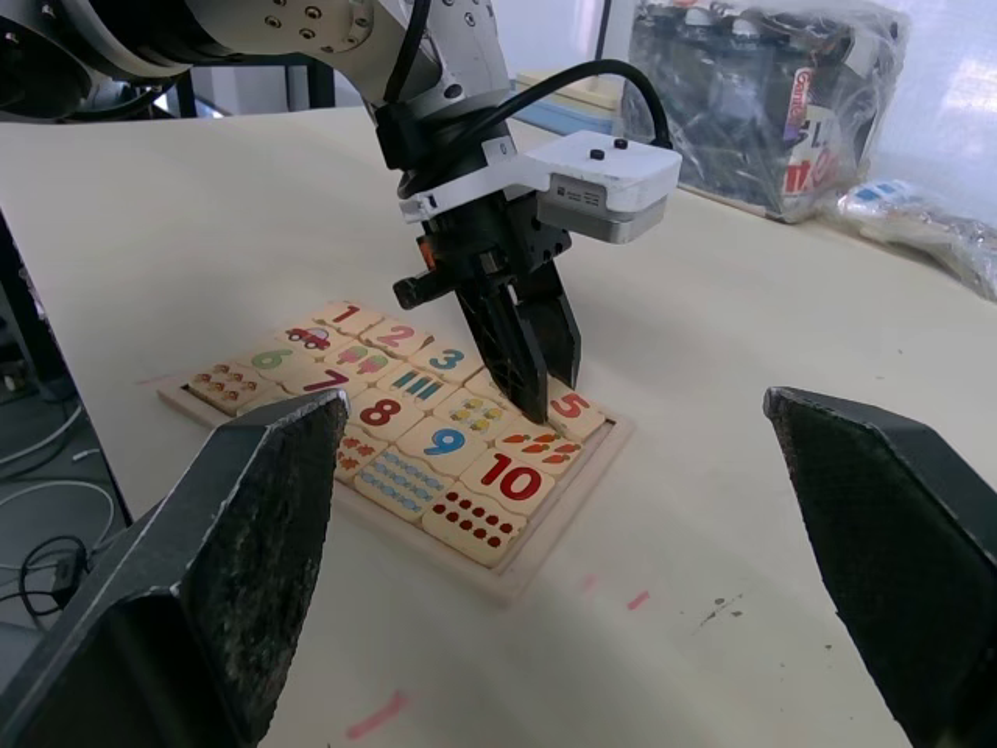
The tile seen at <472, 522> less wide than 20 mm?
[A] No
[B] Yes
[A] No
